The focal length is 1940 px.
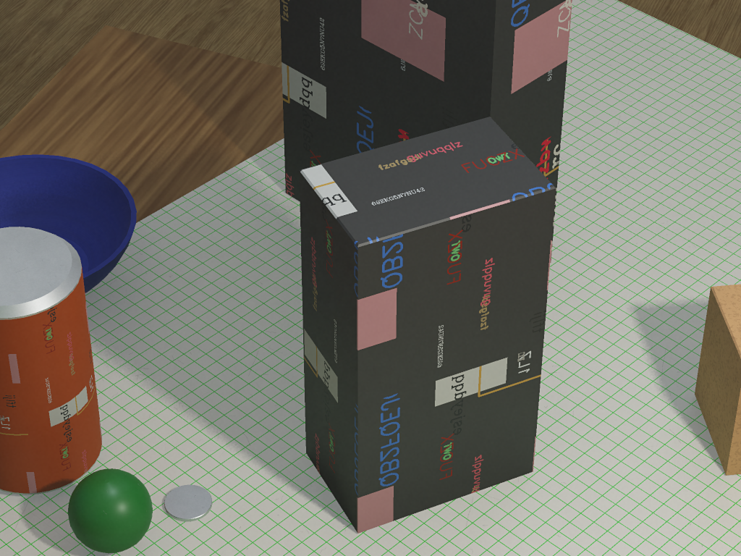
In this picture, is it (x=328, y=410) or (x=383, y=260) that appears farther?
(x=328, y=410)

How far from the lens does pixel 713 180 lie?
3.796ft

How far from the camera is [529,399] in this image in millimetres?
934

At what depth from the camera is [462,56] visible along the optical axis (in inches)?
38.33

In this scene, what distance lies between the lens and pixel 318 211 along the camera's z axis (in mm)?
856

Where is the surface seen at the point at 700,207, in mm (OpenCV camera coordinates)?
(193, -41, 1137)

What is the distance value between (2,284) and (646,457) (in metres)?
0.332

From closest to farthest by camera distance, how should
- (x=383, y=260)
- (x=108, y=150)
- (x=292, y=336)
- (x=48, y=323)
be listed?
(x=383, y=260) → (x=48, y=323) → (x=292, y=336) → (x=108, y=150)

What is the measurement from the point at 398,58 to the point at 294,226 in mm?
151

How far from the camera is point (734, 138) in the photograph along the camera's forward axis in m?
1.190

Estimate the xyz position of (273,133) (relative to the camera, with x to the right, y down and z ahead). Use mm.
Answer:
(-59, -89, 1194)

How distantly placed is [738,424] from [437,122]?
0.723ft

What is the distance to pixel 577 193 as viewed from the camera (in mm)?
1147

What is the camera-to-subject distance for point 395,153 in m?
0.874

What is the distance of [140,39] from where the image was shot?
1276 millimetres

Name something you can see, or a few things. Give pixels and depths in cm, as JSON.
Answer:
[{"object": "coin", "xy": [188, 503], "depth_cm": 94.9}]

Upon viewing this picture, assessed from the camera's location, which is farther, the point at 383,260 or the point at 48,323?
the point at 48,323

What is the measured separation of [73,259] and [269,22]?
6.013ft
